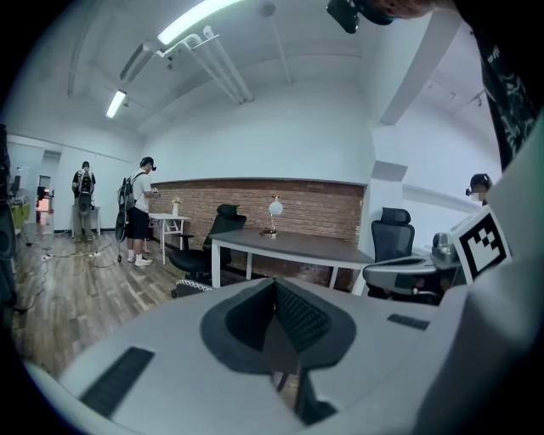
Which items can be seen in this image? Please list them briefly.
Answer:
Desks, office chairs, a lamp, people, ceiling lights
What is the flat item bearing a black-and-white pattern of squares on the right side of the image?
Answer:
It is a printed fiducial marker.
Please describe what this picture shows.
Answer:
The picture shows a wide-angle view of an indoor workspace with a wood-look floor, a partly brick wall, desks and black chairs, where several people are present, some wearing head-mounted devices.
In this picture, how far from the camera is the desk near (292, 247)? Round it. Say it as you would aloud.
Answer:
Eighty-seven centimetres.
